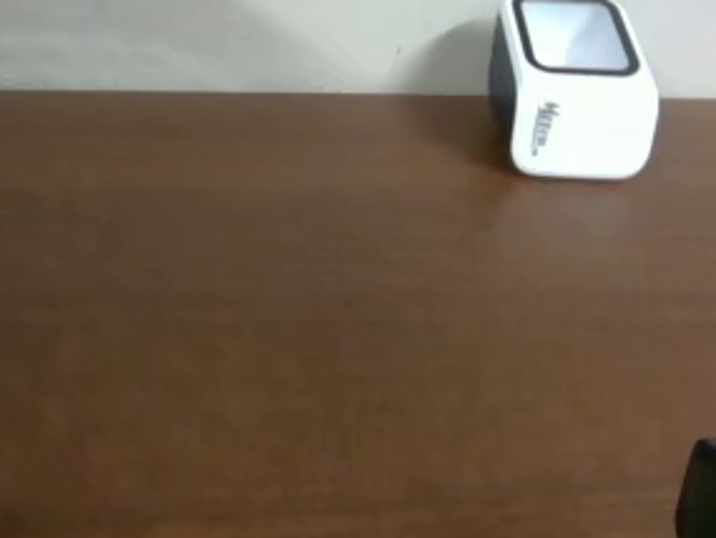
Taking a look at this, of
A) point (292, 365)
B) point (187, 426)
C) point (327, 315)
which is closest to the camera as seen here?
point (187, 426)

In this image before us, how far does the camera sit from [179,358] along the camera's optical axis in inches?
14.53

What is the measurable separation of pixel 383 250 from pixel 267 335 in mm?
99

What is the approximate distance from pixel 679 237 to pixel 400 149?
183 millimetres

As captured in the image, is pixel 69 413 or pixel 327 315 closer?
pixel 69 413

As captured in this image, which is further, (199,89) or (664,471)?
(199,89)

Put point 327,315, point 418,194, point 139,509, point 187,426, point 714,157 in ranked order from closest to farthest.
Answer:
point 139,509, point 187,426, point 327,315, point 418,194, point 714,157

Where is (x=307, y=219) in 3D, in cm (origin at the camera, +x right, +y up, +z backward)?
(-3.0, 2.9, -47.6)

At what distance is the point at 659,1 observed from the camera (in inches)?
24.73

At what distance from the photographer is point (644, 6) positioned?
0.628m

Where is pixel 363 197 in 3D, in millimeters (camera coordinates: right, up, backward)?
(2, 44, -503)

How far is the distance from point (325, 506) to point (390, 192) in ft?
0.806

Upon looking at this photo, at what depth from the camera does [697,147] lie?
594 mm

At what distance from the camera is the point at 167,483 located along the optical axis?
0.310 meters

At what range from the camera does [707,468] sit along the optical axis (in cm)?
9.6

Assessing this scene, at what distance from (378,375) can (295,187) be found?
0.570 feet

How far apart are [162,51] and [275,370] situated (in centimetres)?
33.0

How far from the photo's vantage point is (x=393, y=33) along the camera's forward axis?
0.614 m

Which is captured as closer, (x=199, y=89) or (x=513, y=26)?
(x=513, y=26)

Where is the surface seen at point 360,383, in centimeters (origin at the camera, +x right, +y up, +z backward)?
(0.0, -5.0, -36.5)

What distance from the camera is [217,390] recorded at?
353mm

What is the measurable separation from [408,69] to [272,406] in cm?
36.2

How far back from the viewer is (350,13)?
0.600m
